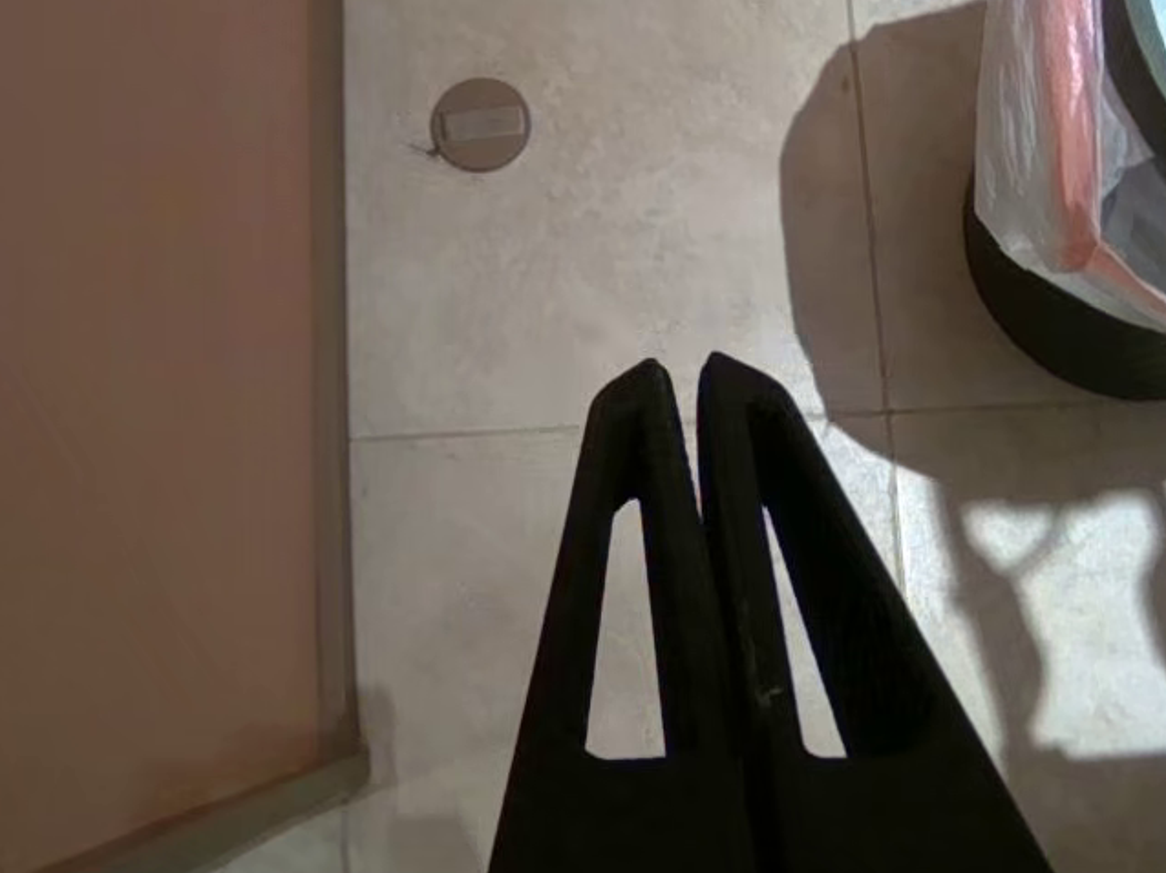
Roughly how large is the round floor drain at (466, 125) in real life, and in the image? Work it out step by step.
Real size: about 5.7 cm
Edges: (432, 125), (529, 125)
Size in pixels = 529 - 432 = 97 px
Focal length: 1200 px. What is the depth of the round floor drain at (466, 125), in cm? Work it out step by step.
Depth = focal length * real size / size in pixels = 1200 * 5.7 / 97 = 70.5 cm
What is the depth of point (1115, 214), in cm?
40.1
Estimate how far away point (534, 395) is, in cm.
66.9
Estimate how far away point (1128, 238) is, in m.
0.402
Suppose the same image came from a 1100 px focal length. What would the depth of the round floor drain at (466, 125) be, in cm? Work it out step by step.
Depth = focal length * real size / size in pixels = 1100 * 5.7 / 97 = 64.6 cm
